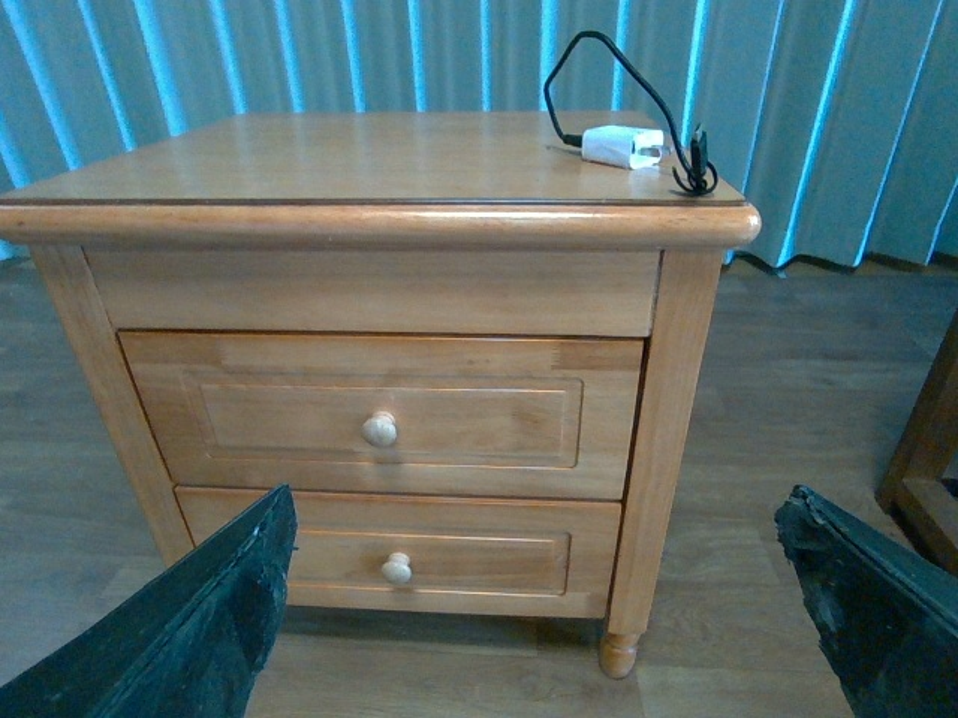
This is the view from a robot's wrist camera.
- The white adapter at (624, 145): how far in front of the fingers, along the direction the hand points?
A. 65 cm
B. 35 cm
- B
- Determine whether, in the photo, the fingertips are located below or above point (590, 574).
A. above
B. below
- A
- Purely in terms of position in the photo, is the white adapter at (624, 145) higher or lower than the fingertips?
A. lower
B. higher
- B
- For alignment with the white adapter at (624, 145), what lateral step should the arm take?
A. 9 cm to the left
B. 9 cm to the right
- B
